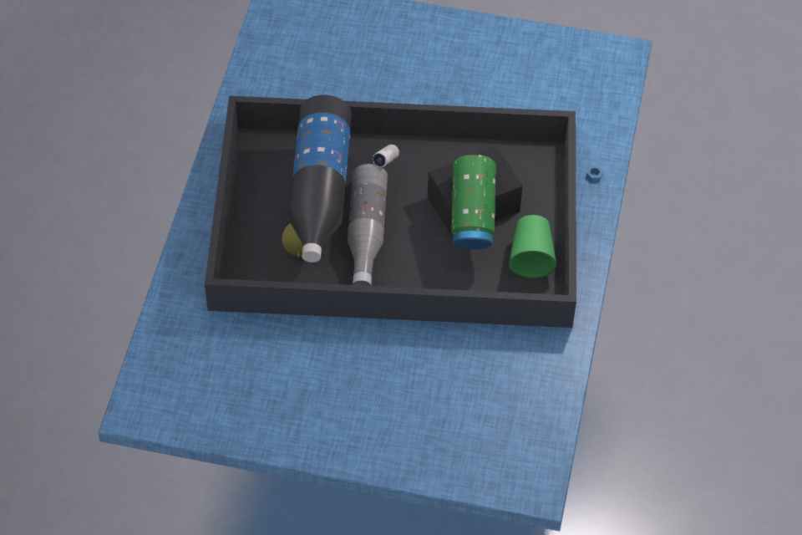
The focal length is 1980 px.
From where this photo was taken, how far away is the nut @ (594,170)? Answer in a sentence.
In camera coordinates, the nut @ (594,170) has a depth of 3.42 metres.
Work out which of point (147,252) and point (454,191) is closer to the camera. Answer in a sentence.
In the depth comparison of point (147,252) and point (454,191), the closer one is point (454,191).
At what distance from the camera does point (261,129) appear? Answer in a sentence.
Point (261,129) has a depth from the camera of 3.47 metres.
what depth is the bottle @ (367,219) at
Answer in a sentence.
From the viewpoint of this photo, the bottle @ (367,219) is 3.28 metres away.
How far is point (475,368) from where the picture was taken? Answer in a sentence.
Point (475,368) is at a depth of 3.19 metres.
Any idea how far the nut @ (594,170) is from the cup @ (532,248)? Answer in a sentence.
The real-world distance between the nut @ (594,170) and the cup @ (532,248) is approximately 0.26 metres.
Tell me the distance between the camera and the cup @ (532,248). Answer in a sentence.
The distance from the camera to the cup @ (532,248) comes out to 3.23 metres.
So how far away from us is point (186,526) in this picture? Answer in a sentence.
The camera is separated from point (186,526) by 3.73 metres.
